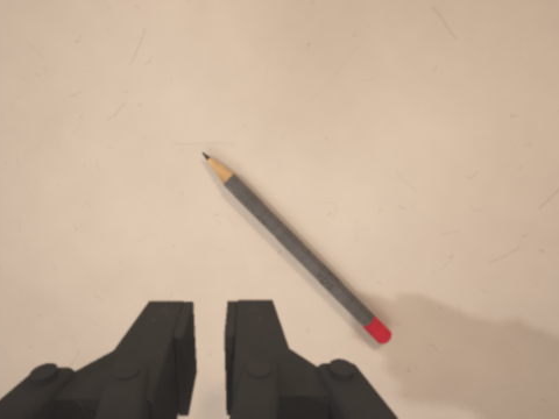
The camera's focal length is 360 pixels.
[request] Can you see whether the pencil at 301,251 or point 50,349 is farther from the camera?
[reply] Point 50,349.
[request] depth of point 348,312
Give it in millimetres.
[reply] Point 348,312 sits about 178 mm away.
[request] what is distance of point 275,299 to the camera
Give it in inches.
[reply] Depth: 7.2 in.
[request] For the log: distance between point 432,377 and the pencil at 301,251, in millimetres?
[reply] About 91 mm, straight-line.
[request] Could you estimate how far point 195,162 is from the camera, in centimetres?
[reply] That's 17.1 cm.
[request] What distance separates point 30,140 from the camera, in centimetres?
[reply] 18.1 cm from the camera.
